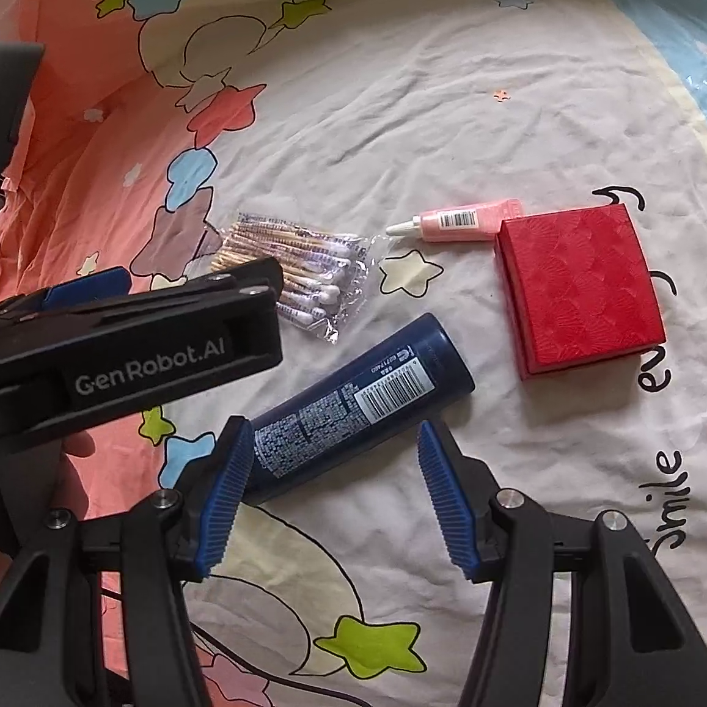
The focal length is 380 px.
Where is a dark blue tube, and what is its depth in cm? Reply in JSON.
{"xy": [361, 401], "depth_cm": 16.2}
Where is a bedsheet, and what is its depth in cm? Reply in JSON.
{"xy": [455, 95], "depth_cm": 20.7}
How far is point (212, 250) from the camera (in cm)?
25.3
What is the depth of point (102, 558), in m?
0.062
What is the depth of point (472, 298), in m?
0.182
